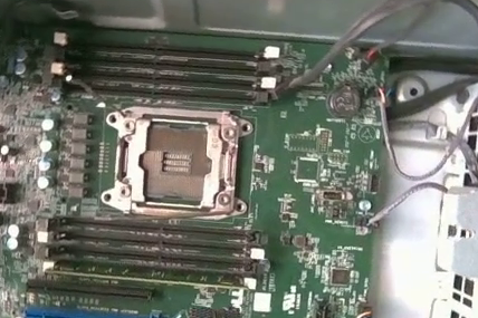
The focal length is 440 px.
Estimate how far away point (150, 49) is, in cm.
30.7
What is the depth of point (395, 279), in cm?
32.5
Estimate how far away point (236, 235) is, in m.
0.309
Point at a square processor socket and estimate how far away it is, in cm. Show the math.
Position in the image: (178, 154)
Edge pixels: (116, 159), (235, 166)
Size in the image = √((235 − 116)² + (166 − 159)²) = 119 px
True size ≈ 8.4 cm
Depth = focal length × true size / size in the image = 440 × 8.4 / 119 = 31.1 cm
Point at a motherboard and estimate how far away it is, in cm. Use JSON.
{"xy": [153, 190], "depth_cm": 31.1}
